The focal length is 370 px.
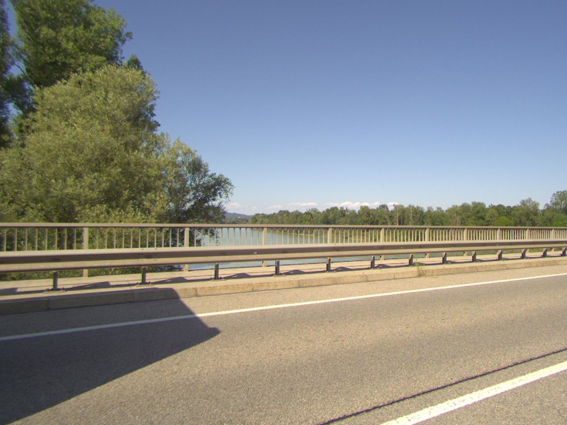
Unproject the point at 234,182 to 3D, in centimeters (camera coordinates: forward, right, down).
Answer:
(1382, -182, -108)

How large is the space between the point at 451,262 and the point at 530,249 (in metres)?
6.75

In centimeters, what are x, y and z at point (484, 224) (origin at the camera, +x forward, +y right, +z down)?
(1307, 729, 43)

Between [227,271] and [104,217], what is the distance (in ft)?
10.1

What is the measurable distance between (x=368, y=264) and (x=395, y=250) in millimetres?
790

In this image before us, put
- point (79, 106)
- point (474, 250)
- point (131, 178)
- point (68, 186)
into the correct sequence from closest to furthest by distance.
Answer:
point (68, 186) < point (131, 178) < point (79, 106) < point (474, 250)

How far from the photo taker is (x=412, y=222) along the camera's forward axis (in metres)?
11.3

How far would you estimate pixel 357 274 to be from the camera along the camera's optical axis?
816cm

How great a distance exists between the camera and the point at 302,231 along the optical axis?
9.48m

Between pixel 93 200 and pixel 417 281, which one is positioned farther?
pixel 93 200

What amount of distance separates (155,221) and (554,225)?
16.2 metres

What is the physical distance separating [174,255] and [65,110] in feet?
24.2

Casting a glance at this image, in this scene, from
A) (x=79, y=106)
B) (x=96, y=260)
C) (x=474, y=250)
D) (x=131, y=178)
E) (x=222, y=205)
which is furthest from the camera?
(x=222, y=205)

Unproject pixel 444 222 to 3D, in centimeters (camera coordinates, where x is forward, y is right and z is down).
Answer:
(1198, 535, 31)

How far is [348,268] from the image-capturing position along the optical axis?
8.45 metres

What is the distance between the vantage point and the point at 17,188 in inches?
345

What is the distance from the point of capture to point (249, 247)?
7.28m

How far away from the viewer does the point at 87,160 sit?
29.7 feet

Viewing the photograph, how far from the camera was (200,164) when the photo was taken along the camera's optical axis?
1351cm

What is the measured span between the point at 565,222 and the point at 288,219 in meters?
13.8

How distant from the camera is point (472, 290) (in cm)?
708

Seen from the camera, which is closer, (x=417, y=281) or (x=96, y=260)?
(x=96, y=260)

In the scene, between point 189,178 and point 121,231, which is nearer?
point 121,231
